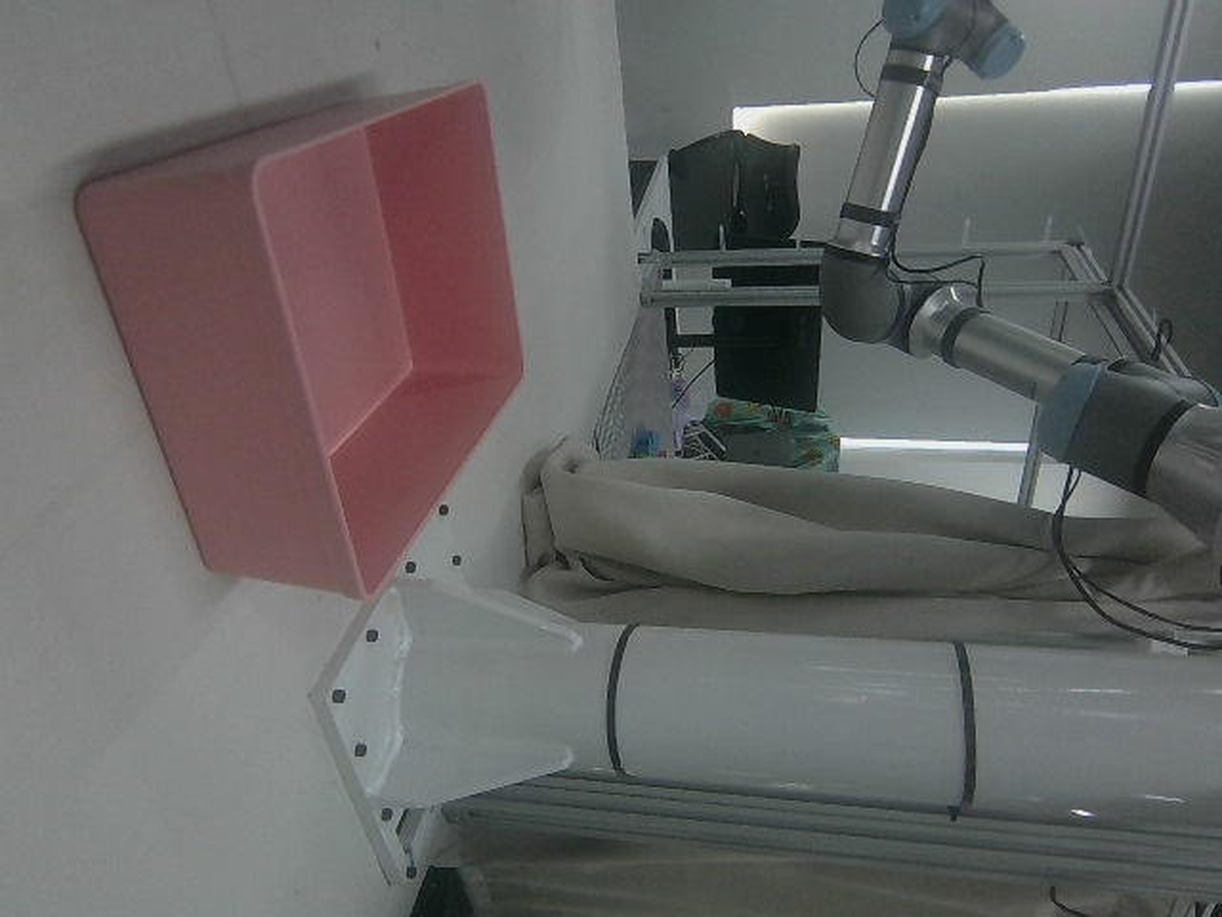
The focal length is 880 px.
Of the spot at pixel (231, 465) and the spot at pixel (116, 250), the spot at pixel (116, 250) is lower.
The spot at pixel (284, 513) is 6.7 cm above the table.
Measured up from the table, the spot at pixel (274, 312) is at 9.5 cm.
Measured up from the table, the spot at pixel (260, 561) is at 4.1 cm.
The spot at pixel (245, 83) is 0.0 cm above the table.
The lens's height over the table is 33.4 cm.
